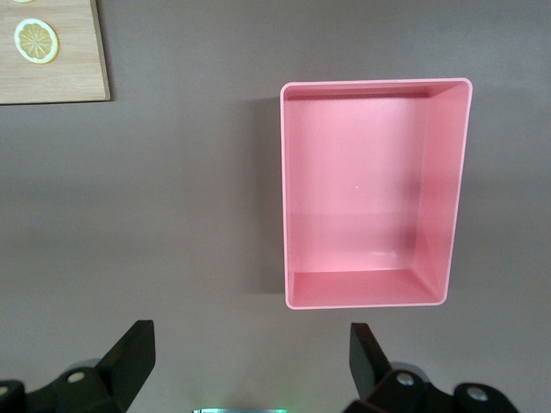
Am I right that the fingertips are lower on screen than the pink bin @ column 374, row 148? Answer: yes
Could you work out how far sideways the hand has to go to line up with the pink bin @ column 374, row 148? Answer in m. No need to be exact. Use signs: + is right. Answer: 0.17
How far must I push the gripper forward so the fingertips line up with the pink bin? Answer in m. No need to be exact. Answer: 0.38
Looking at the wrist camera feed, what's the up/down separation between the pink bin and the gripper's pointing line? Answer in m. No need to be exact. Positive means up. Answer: 0.11
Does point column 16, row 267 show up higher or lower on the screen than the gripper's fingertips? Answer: higher
